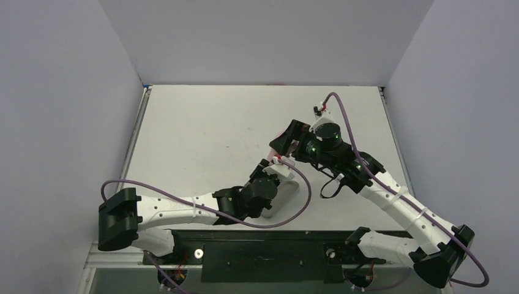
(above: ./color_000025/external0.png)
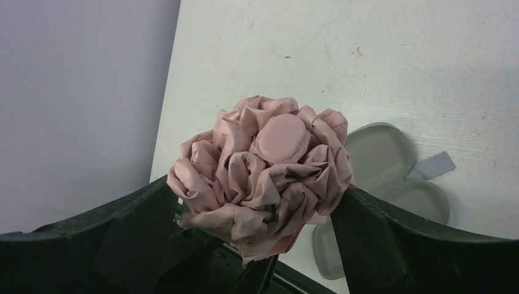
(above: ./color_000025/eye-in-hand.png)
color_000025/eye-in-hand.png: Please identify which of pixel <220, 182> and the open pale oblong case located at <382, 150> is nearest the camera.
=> Pixel <220, 182>.
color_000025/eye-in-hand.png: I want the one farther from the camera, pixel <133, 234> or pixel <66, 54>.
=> Pixel <66, 54>.
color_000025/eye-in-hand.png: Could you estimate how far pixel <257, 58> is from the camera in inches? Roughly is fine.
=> 20in.
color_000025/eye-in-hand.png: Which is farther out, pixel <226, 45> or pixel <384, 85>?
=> Pixel <226, 45>.
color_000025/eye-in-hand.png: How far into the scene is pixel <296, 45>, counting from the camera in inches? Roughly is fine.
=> 18in.
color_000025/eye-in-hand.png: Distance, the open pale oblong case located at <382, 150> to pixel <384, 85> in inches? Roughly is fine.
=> 4in.
